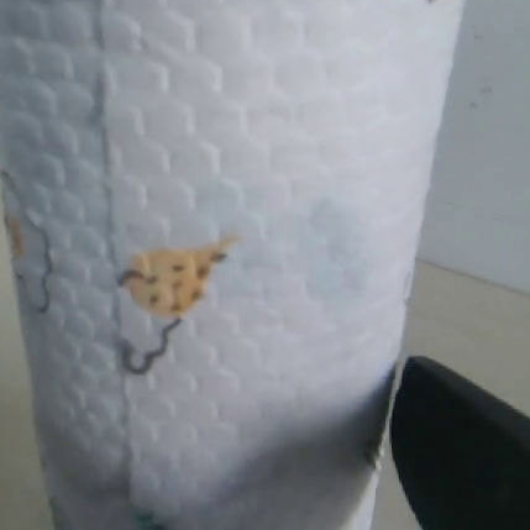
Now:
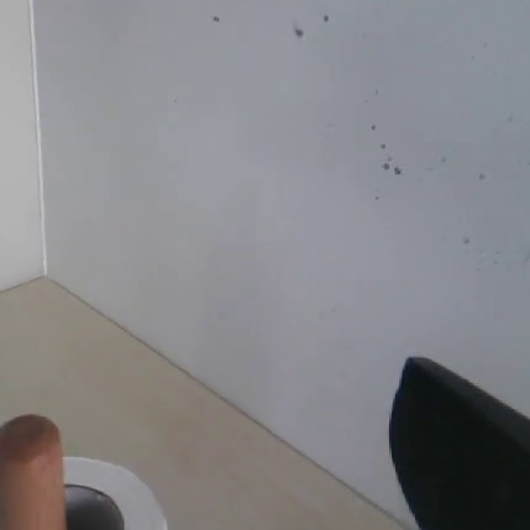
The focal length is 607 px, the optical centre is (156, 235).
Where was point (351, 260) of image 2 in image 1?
out of view
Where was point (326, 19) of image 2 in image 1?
out of view
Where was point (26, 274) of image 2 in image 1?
out of view
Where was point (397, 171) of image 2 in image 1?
out of view
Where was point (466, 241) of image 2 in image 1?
out of view
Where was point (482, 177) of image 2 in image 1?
out of view
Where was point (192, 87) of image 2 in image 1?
out of view
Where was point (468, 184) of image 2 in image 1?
out of view
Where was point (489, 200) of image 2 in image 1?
out of view
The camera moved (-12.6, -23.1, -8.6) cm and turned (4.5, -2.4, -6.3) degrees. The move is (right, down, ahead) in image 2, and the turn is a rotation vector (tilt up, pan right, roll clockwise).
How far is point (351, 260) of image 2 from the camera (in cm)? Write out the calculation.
In image 1: out of view, so can't triangulate
Estimated depth ≈ 52.8 cm
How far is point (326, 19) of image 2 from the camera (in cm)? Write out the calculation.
In image 1: out of view, so can't triangulate
Estimated depth ≈ 48.8 cm
